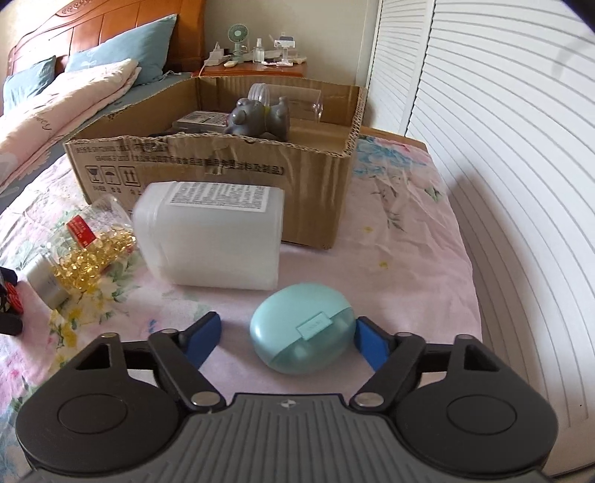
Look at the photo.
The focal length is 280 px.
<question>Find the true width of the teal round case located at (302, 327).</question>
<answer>approximately 5.4 centimetres</answer>
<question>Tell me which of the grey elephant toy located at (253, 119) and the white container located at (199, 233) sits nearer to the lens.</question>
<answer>the white container</answer>
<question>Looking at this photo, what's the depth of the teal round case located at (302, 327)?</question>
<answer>approximately 13.2 centimetres</answer>
